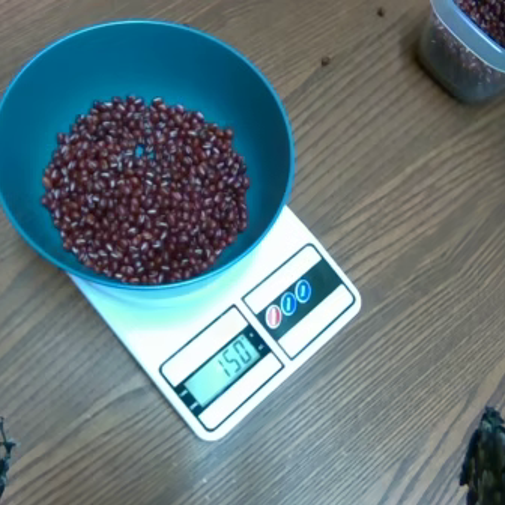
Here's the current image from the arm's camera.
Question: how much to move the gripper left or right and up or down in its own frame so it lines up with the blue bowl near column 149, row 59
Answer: left: 5.8 cm, then up: 5.8 cm

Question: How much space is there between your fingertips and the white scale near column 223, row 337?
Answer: around 23.4 cm

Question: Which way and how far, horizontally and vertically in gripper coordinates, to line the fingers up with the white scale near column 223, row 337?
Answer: left: 1.1 cm, then down: 11.2 cm

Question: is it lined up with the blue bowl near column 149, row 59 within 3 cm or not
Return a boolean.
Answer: false

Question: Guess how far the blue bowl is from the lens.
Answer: around 31.1 cm

